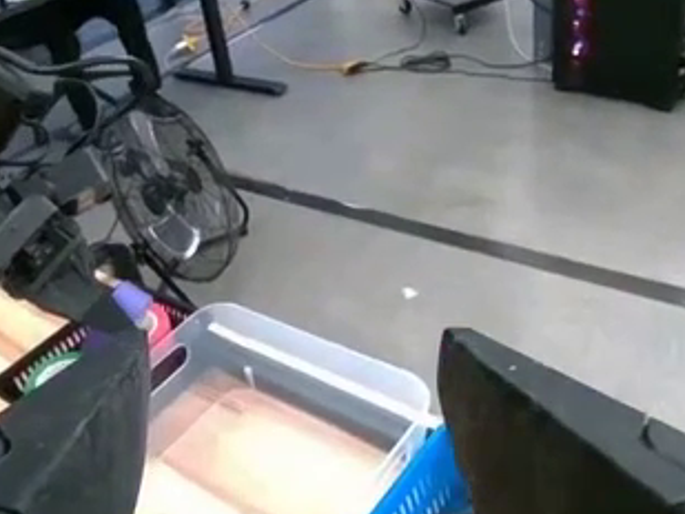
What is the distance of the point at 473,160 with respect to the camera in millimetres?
2656

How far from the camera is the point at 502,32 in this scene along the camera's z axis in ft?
12.10

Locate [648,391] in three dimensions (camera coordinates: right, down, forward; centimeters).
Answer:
(65.7, 29.1, 167.6)

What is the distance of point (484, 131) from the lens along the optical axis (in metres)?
2.83

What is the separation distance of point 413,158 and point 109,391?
269.6 cm

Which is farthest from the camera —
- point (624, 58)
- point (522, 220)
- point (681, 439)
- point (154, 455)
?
point (624, 58)

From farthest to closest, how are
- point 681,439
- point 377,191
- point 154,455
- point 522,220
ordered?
point 377,191, point 522,220, point 154,455, point 681,439

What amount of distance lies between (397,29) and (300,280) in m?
2.21

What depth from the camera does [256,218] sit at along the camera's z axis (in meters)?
2.51

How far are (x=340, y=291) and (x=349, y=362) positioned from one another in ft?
5.31

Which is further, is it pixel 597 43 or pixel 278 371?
pixel 597 43

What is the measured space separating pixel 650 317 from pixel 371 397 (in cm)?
154.4

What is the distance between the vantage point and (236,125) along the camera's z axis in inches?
126.34

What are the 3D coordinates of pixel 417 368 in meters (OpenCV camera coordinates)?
(0.177, 0.273, 1.810)

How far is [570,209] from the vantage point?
231.8 cm

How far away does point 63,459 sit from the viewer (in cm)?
6.5

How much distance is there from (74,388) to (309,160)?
9.118 ft

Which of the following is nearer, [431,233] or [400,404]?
[400,404]

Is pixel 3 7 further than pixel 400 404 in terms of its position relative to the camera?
Yes

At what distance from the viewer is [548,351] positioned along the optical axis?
1.81 m

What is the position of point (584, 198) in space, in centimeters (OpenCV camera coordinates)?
(74.2, -18.7, 235.8)

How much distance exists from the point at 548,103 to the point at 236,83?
58.39 inches

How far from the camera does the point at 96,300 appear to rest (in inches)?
19.50
